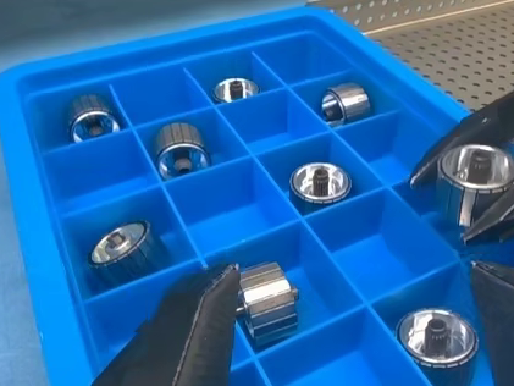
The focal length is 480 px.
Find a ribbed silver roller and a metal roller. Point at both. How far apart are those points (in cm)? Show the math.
Ribbed silver roller: pixel (180, 148), depth ≈ 27.5 cm
Metal roller: pixel (476, 174), depth ≈ 22.2 cm
Offset in the image plane ≈ 15.4 cm
Depth offset = 27.5 − 22.2 = 5.3 cm
Distance = √(offset in the image plane² + depth offset²) = √(15.4² + 5.3²) = 16.3 cm
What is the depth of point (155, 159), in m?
0.275
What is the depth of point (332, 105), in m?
0.316
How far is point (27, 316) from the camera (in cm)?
23.1
